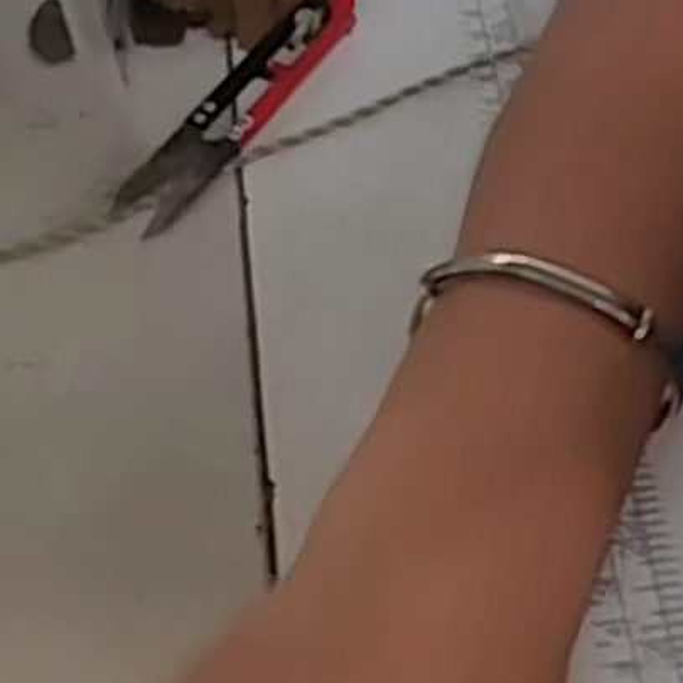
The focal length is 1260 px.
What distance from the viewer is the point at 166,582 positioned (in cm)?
31.3

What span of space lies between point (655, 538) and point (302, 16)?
19.6 centimetres

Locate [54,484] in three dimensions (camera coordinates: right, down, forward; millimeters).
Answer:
(-73, 37, 333)

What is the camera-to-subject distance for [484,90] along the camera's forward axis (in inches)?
15.08

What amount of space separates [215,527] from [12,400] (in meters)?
0.07

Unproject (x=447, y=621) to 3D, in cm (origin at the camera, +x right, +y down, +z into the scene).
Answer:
(1.9, 5.1, 23.0)

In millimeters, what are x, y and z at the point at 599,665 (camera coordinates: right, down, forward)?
(59, 74, 289)

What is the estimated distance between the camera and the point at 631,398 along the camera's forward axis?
26.0 centimetres

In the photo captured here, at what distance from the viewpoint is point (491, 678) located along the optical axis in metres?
0.23

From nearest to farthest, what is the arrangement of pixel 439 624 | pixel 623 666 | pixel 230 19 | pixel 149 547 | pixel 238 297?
pixel 439 624 < pixel 623 666 < pixel 149 547 < pixel 238 297 < pixel 230 19

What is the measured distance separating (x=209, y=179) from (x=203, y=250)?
2.6cm

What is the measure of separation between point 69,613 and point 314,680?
10.6 cm

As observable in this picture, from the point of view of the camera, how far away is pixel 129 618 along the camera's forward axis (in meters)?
0.31

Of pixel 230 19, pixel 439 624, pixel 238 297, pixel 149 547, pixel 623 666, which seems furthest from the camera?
pixel 230 19

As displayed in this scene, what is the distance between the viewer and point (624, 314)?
26.2cm

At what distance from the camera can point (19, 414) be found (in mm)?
343

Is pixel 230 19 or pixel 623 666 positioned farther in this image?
pixel 230 19

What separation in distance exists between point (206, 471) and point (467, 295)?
0.310 feet

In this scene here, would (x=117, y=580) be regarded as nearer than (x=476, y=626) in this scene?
No

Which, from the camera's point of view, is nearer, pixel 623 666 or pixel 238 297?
pixel 623 666

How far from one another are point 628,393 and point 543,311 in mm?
25

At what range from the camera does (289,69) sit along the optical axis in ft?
1.28

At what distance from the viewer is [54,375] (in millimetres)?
347
